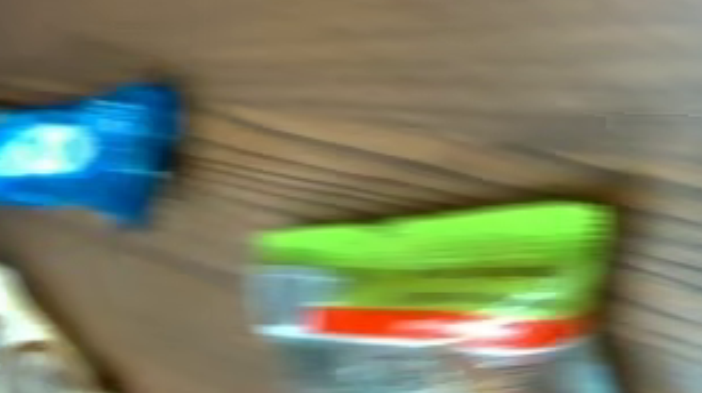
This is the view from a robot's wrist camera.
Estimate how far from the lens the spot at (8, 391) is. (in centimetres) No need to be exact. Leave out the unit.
45
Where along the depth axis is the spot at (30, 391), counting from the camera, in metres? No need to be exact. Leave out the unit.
0.44
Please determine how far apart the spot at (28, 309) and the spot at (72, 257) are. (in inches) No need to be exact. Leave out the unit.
2
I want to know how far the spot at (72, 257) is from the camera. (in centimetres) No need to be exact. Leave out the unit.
41
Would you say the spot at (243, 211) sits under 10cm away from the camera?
Nope
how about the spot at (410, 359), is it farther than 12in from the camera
Nope
